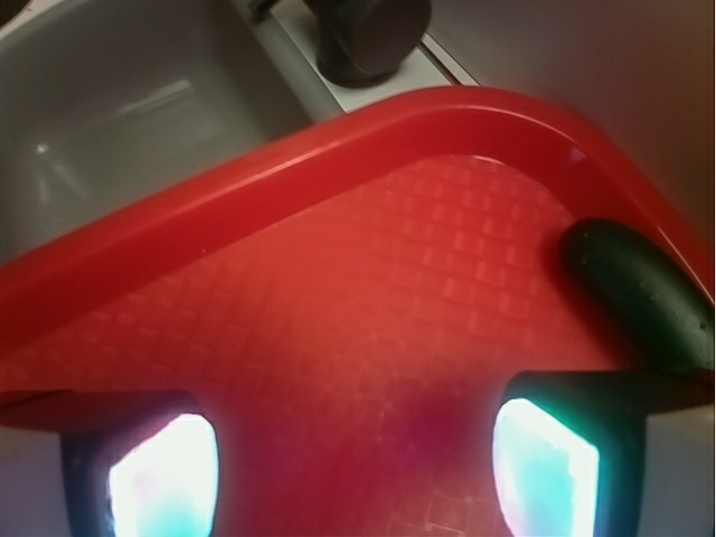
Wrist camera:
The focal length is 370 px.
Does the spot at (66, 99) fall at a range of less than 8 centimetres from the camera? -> Nope
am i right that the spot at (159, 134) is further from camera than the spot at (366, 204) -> Yep
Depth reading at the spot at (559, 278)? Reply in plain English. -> Roughly 11.5 centimetres.
